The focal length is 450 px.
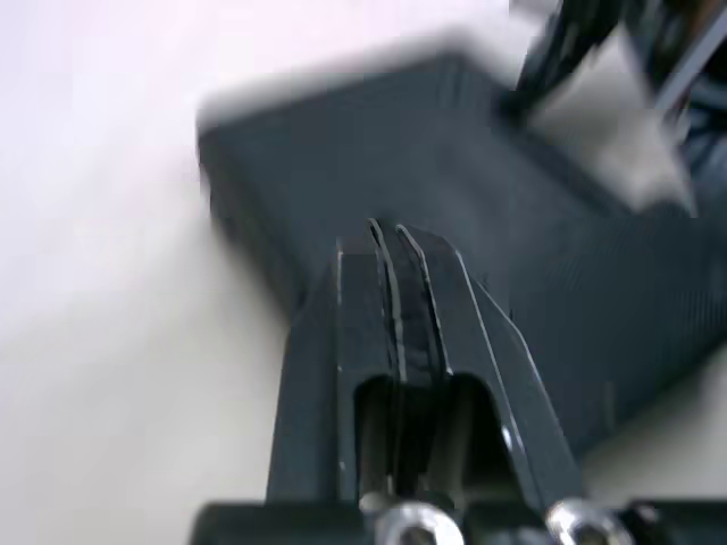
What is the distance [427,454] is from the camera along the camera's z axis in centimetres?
6.1

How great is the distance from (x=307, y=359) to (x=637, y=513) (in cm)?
4.5

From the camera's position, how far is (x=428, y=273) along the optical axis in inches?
2.66

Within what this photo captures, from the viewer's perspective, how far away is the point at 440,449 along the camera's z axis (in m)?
0.060

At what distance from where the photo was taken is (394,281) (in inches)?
2.63

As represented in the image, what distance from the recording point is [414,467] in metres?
0.062

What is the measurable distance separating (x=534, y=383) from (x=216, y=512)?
1.70 inches

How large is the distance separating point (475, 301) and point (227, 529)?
43 mm

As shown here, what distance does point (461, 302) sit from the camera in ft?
0.210

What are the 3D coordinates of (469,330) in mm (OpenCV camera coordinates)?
(14, 8, 61)

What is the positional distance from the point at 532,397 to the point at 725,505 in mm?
26

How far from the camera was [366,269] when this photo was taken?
0.068 metres

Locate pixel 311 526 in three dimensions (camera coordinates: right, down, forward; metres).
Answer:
(-0.006, 0.030, 0.051)

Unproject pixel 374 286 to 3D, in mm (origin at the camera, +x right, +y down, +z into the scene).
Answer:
(2, 2, 65)

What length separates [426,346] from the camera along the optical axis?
0.059 m

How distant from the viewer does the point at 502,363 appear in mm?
59
